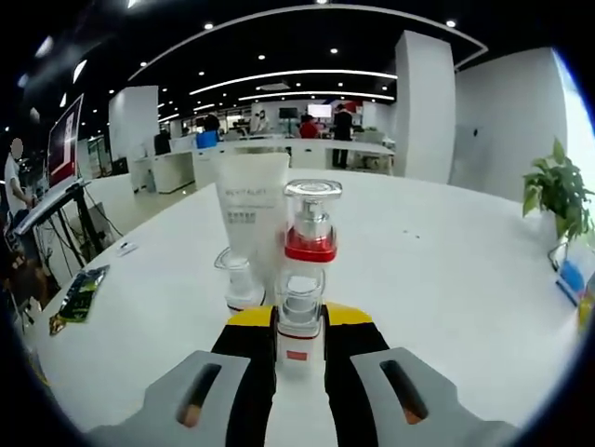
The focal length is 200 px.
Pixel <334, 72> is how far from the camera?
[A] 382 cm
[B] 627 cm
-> A
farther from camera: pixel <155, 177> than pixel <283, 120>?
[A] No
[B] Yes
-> A
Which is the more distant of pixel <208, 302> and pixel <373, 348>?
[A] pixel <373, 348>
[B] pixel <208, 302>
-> B
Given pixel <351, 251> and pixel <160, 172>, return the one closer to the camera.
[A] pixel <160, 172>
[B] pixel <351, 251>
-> B
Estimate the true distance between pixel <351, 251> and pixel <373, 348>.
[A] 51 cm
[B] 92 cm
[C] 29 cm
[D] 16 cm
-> C
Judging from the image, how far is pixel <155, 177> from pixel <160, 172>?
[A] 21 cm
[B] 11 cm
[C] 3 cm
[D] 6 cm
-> A
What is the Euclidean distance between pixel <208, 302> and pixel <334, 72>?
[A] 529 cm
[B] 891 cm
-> A
